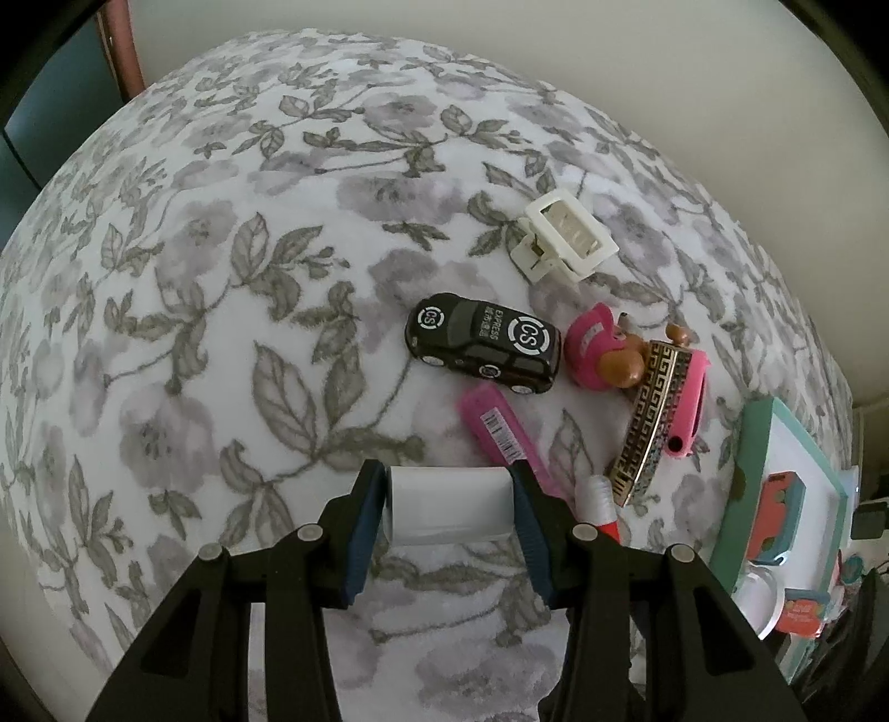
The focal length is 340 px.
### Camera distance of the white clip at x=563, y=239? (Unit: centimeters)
16.6 centimeters.

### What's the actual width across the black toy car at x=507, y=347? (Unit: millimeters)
33 millimeters.

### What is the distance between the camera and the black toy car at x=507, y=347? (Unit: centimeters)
13.9 centimeters.

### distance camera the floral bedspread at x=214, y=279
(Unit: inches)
6.1 inches.

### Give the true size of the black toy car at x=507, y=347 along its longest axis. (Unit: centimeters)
6.9 centimeters.

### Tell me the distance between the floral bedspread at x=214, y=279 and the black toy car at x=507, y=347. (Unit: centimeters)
16.3 centimeters.

